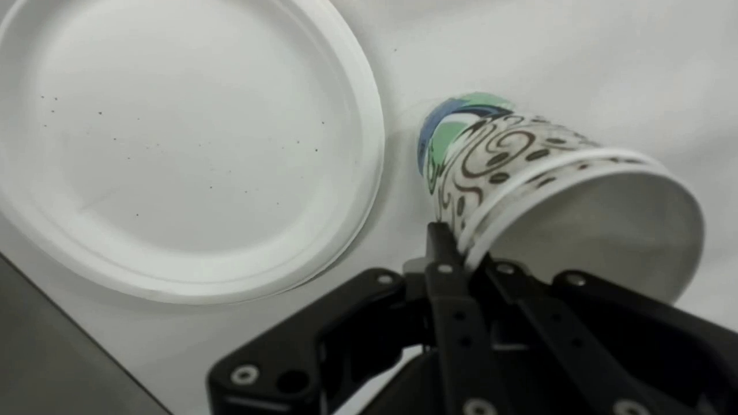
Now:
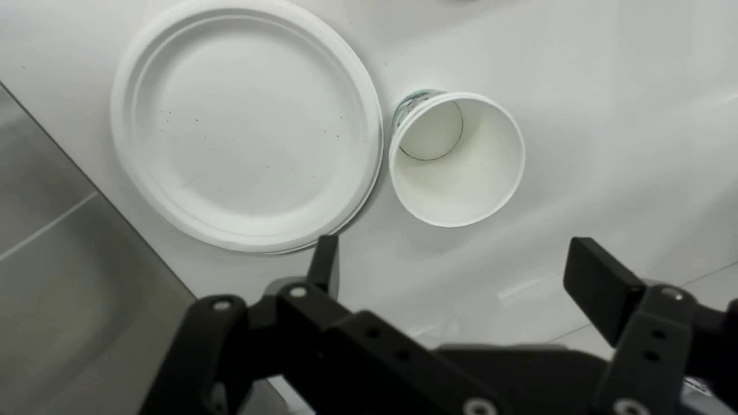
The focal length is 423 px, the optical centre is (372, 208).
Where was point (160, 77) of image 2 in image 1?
[34, 43]
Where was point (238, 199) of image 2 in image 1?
[167, 230]
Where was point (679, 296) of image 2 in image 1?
on the gripper
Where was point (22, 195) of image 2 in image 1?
out of view
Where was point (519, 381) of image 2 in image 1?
on the gripper
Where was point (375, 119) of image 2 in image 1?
[374, 130]
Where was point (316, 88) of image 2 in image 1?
[288, 78]
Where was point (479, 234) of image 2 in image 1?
hidden
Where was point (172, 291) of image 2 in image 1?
[68, 352]
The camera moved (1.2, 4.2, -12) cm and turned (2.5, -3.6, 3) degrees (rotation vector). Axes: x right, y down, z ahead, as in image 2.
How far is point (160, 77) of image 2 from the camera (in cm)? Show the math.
In image 1: (34, 43)
Lens distortion: small
Corrected for the turn = (34, 43) rotated by (-2.5, 3.6, -3) degrees = (73, 87)
Shift in x = 73 - 160 = -87 px
Pixels from centre = 73 - 372 = -299 px
Depth = (focal length · move right - pixels from centre · move ahead) / shift = (423 · 1.2 - (-299) · (-12)) / (-87) = (507.6 - 3588) / (-87) = -3080.4 / (-87) = 35.4 cm
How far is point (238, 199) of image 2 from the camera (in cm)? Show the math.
In image 1: (167, 230)
Lens distortion: small
Corrected for the turn = (167, 230) rotated by (-2.5, 3.6, -3) degrees = (200, 257)
Shift in y = 257 - 199 = 58 px
Pixels from centre = 257 - 208 = 49 px
Depth = (focal length · move down - pixels from centre · move ahead) / shift = (423 · 4.2 - 49 · (-12)) / 58 = (1776.6 - (-588)) / 58 = 2364.6 / 58 = 40.8 cm
